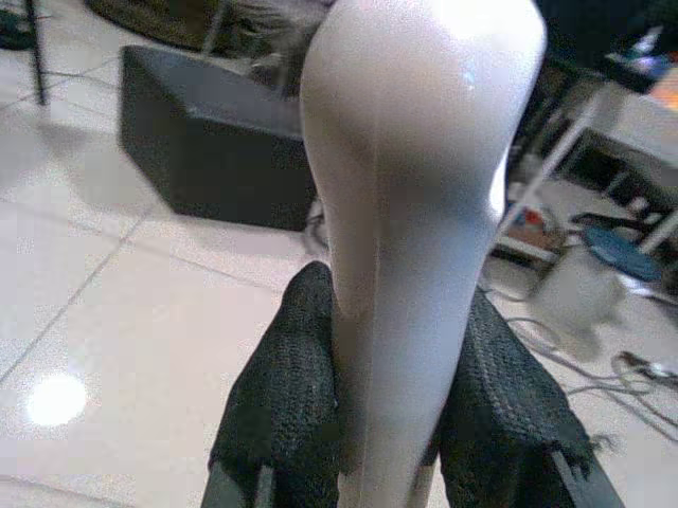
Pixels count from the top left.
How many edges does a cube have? Twelve edges
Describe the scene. A smooth, pale, rounded object fills the middle of the view, with dark textured gripper fingers on either side of it. Behind it is a glossy tiled floor with a dark box-like object. On the right are loose cables and a cluttered area with a pale frame.
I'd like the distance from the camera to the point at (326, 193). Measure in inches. Approx. 2.4 inches.
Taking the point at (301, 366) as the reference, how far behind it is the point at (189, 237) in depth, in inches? Approx. 37.4 inches.
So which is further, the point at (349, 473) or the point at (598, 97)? The point at (598, 97).
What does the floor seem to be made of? Shiny pale tiles
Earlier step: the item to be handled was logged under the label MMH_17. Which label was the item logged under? MMH_17
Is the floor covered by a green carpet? No, the floor is bare and light-colored.
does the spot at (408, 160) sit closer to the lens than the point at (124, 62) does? Yes.
